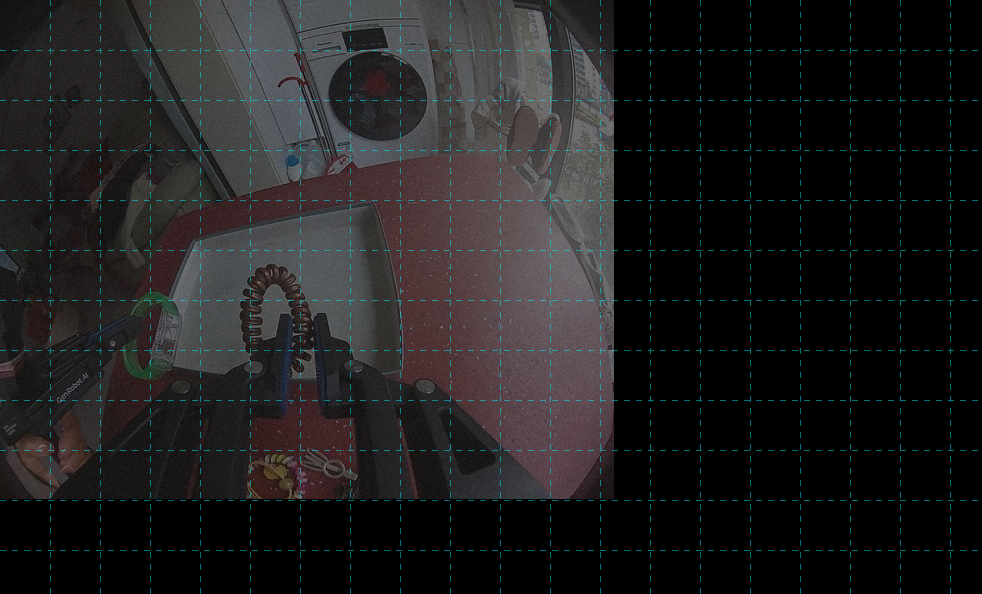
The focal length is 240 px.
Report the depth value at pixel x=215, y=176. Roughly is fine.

1.09 m

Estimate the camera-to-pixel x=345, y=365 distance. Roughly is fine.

0.07 m

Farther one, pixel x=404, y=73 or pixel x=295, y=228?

pixel x=404, y=73

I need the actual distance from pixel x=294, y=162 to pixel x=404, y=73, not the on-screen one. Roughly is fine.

0.75 m

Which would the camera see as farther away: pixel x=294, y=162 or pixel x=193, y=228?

pixel x=294, y=162

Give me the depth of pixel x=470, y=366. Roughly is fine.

0.16 m

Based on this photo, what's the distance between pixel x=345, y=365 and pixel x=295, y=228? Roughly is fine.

0.27 m

